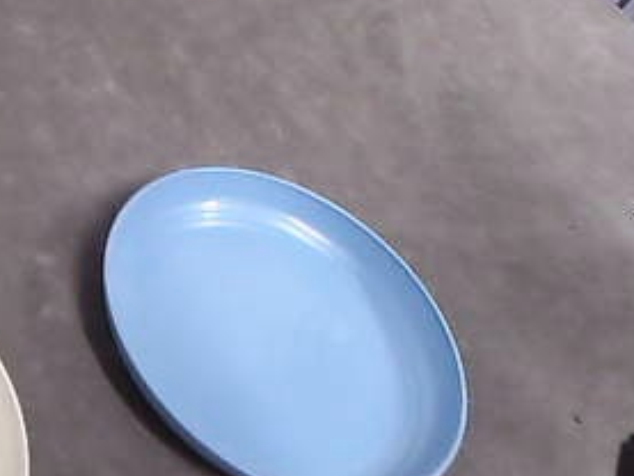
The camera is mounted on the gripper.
Input: Measure how far the blue plate at pixel (282, 335) and the surface at (278, 147) are from each other.
Options: 0.486 metres | 0.090 metres | 0.158 metres | 0.277 metres
Output: 0.158 metres
Input: Measure how far the surface at (133, 197) and the surface at (486, 227) are from each other.
Options: 0.289 metres | 0.063 metres | 0.134 metres
Output: 0.289 metres
Input: Measure how far the surface at (413, 252) and the surface at (209, 449) are from each other.
Options: 0.247 metres | 0.859 metres | 0.461 metres | 0.133 metres
Output: 0.247 metres
Input: Measure how far the surface at (12, 406) and the surface at (51, 37) are from each other.
Options: 0.771 metres | 0.459 metres | 0.274 metres
Output: 0.274 metres
Input: Tell me how far into the scene the blue plate at pixel (282, 335) sits, measured from the camera.
Options: 0.529 metres | 0.201 metres | 0.124 metres | 0.326 metres
Output: 0.529 metres
Input: which is deeper the surface at (413, 252) or the surface at (209, 449)
Options: the surface at (413, 252) | the surface at (209, 449)
Output: the surface at (413, 252)
Input: What depth does the camera see the surface at (12, 406) at?
Options: 0.868 metres | 0.400 metres
Output: 0.400 metres
Input: Is the surface at (51, 37) or is the surface at (133, 197) the farther one from the camera?
Options: the surface at (133, 197) | the surface at (51, 37)
Output: the surface at (51, 37)
